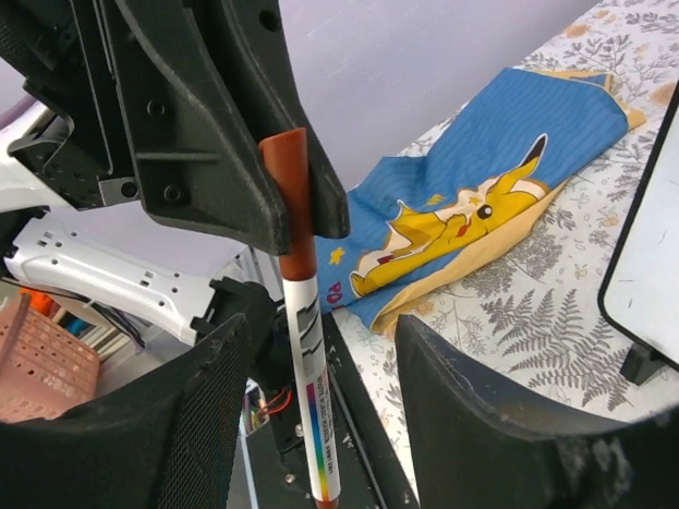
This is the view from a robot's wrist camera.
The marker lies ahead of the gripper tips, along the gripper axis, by 16 millimeters.
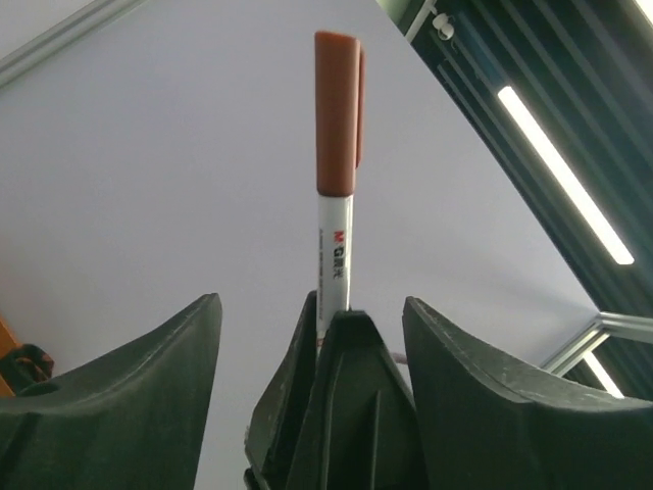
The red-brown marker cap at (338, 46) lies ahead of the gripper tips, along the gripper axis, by 25 millimeters.
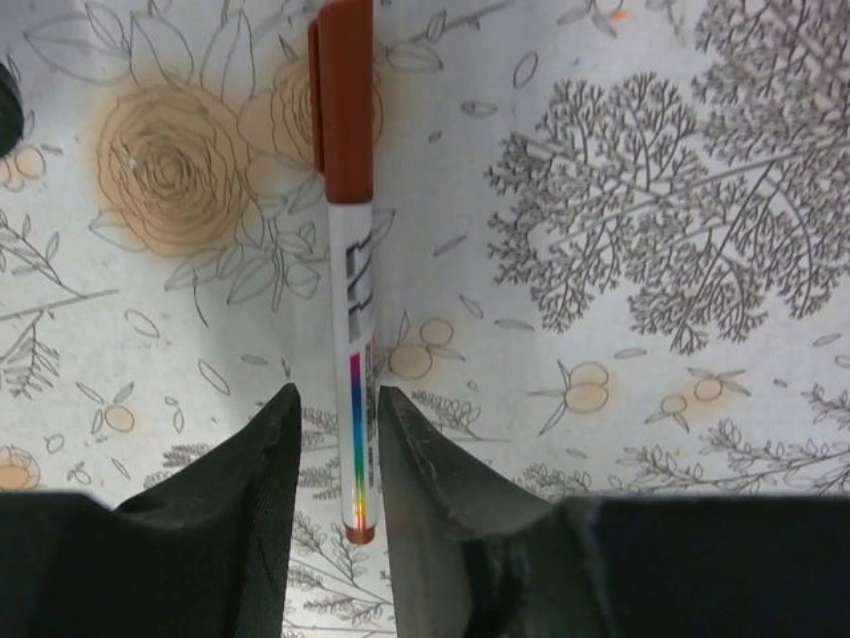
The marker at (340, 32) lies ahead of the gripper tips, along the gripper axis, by 42 millimeters.
